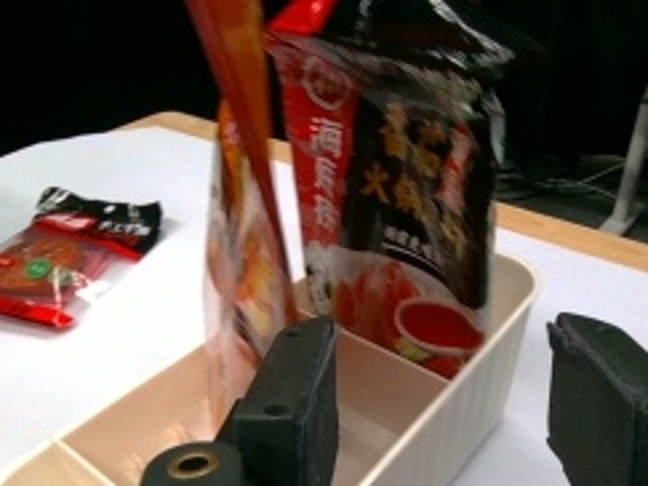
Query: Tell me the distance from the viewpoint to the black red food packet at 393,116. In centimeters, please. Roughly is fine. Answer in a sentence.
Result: The distance from the camera to the black red food packet at 393,116 is 25 cm.
